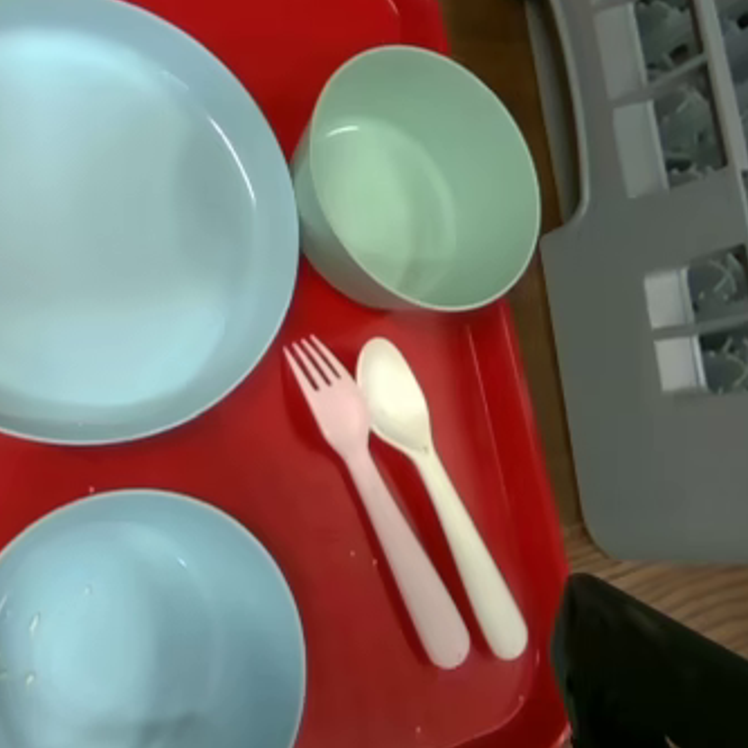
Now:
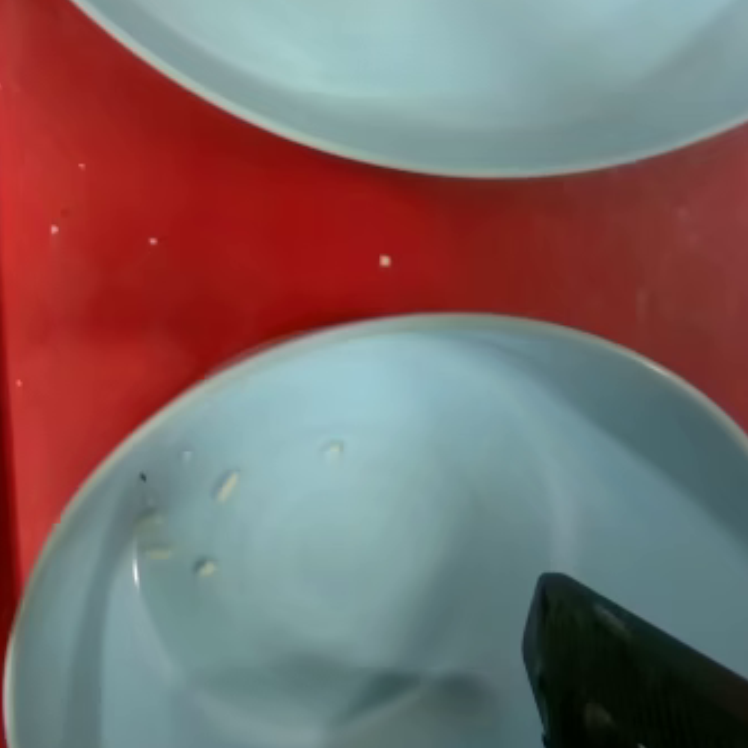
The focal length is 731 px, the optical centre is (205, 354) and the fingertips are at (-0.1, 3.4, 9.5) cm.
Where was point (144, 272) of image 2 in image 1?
out of view
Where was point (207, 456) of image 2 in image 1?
[19, 608]
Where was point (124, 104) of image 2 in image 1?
out of view
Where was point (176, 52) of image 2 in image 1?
out of view
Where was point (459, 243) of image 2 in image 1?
[121, 475]
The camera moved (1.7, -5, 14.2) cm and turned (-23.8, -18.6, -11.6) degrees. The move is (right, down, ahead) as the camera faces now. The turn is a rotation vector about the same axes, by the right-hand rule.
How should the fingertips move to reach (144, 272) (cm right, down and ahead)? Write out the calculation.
Same point in image 1: out of view, so can't triangulate
Estimated depth: about 13.7 cm
Right of the camera = (x - centre x) * depth / focal length = (144 - 205) * 13.7 / 731 = -1.1 cm
Down from the camera = (y - centre y) * depth / focal length = (272 - 354) * 13.7 / 731 = -1.5 cm
Offset = (right, down, depth) - fingertips = (-1.1, -1.5, 13.7) - (-0.1, 3.4, 9.5) = (-1.0, -4.9, 4.2) cm
Would closing now pinch that exact spot? no
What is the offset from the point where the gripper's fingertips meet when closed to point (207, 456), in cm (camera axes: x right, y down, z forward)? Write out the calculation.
Same point in image 1: (19, 608)
Lens distortion: small
With the camera's turn undone = (19, 608) rotated by (23.8, 18.6, 11.6) degrees = (251, 276)
Parallax in y = 276 - 456 = -180 px
Pixels from centre = 276 - 354 = -78 px
Depth = (focal length * move down - pixels from centre * move ahead) / parallax = (731 * (-5) - (-78) * 14.2) / (-180) = (-3655 - (-1107.6)) / (-180) = -2547.4 / (-180) = 14.2 cm
Right of the camera = (x - centre x) * depth / focal length = (207 - 205) * 14.2 / 731 = 0.0 cm
Down from the camera = (y - centre y) * depth / focal length = (456 - 354) * 14.2 / 731 = 2.0 cm
Offset = (right, down, depth) - fingertips = (0.0, 2.0, 14.2) - (-0.1, 3.4, 9.5) = (0.1, -1.4, 4.7) cm
Would closing now pinch that exact spot? no
